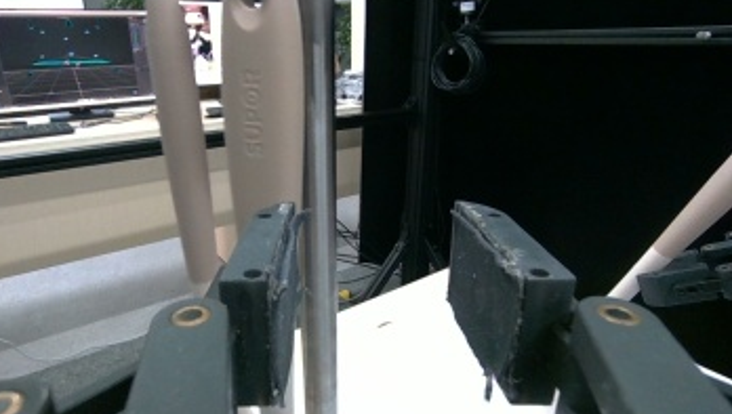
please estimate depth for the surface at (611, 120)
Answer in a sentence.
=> The surface at (611, 120) lies at roughly 47.6 inches from the camera.
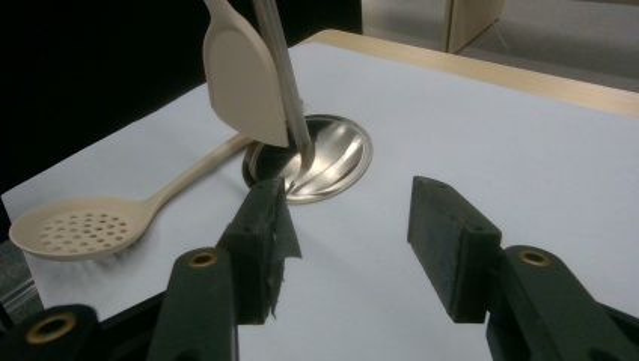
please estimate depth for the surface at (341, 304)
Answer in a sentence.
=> The surface at (341, 304) lies at roughly 9.7 inches from the camera.
